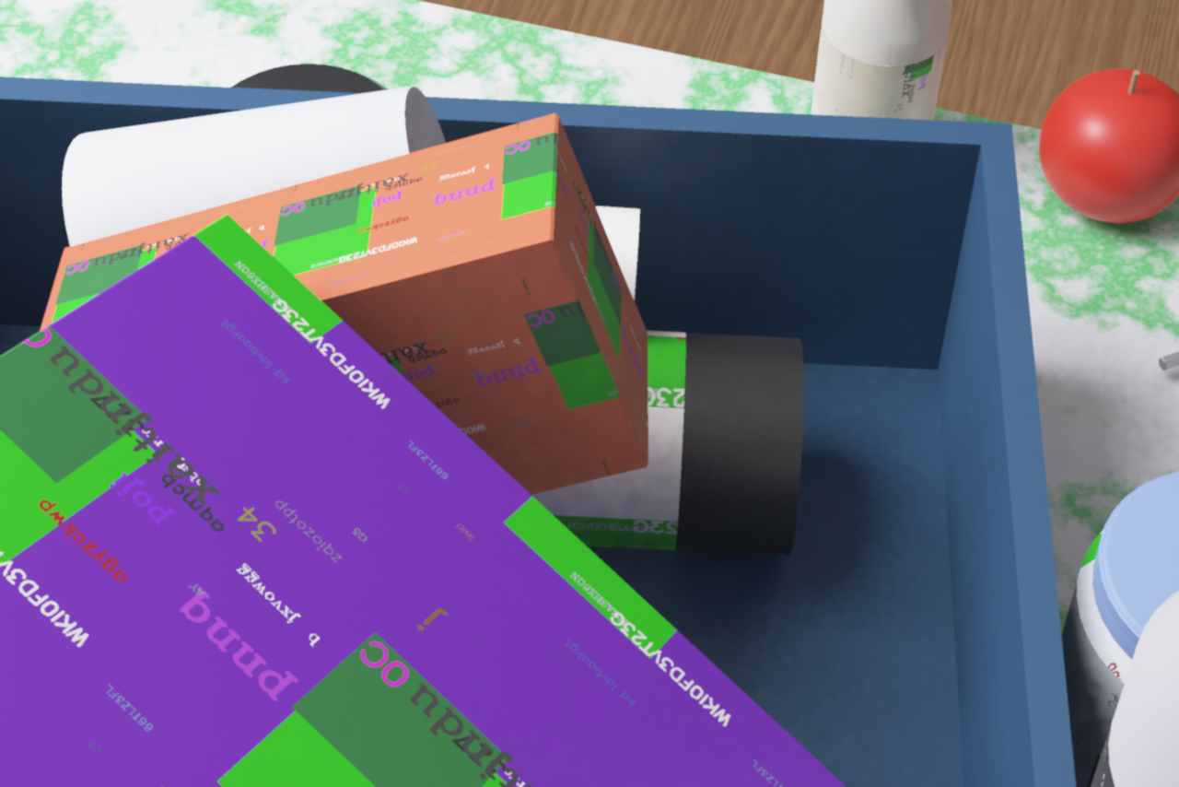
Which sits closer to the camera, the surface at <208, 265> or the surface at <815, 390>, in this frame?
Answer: surface at <208, 265>
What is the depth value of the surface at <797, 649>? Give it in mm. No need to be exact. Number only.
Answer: 849
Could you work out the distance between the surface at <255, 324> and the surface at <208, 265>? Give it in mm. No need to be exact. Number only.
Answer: 22
